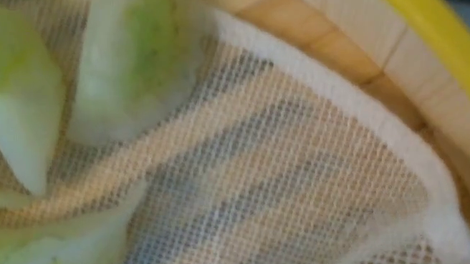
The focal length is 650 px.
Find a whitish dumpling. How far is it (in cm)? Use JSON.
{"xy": [142, 59], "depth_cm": 13.7}
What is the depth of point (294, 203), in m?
0.139
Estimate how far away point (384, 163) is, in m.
0.136
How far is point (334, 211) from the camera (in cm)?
13.8
